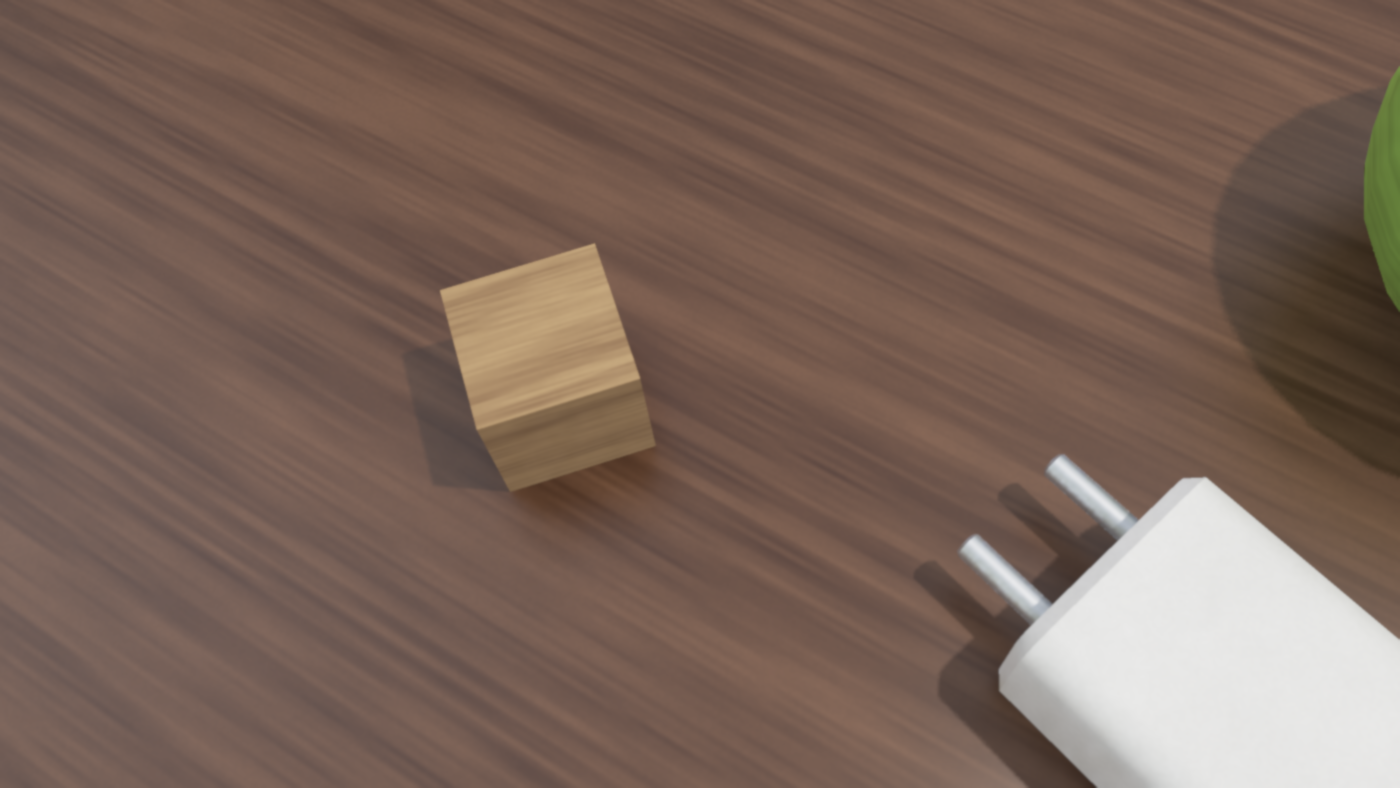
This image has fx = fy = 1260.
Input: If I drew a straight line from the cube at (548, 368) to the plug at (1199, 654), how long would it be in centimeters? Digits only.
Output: 10.0
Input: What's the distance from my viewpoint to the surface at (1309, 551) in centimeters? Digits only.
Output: 19.8
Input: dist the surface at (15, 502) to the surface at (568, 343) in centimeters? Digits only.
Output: 10.3
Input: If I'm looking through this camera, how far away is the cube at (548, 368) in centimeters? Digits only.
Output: 19.2
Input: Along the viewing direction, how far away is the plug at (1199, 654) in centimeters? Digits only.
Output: 16.7
